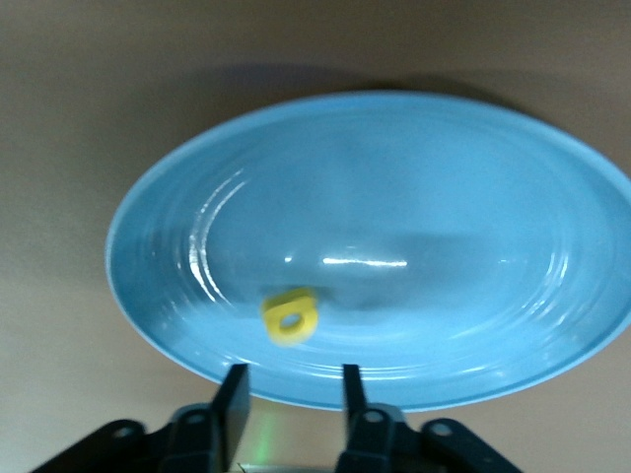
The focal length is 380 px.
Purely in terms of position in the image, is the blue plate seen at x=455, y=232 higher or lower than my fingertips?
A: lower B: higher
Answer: B: higher
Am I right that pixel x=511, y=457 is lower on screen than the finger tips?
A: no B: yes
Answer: B: yes
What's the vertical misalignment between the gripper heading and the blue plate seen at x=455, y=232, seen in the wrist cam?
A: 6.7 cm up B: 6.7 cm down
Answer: A: 6.7 cm up
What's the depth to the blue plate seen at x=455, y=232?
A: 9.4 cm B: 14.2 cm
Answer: B: 14.2 cm
